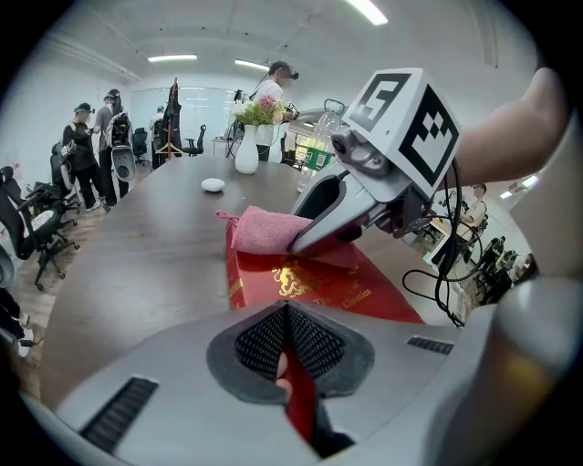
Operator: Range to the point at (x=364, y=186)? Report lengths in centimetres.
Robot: Approximately 10.2 cm.
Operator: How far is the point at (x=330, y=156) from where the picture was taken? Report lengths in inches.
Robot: I'd say 16.3 in.
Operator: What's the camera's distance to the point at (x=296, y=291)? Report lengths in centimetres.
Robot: It's about 12.2 cm away.
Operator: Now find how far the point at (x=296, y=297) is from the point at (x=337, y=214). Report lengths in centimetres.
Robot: Approximately 8.3 cm.
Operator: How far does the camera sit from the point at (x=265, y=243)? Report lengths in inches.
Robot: It's roughly 5.1 in from the lens.
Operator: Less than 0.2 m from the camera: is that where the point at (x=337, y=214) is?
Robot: yes
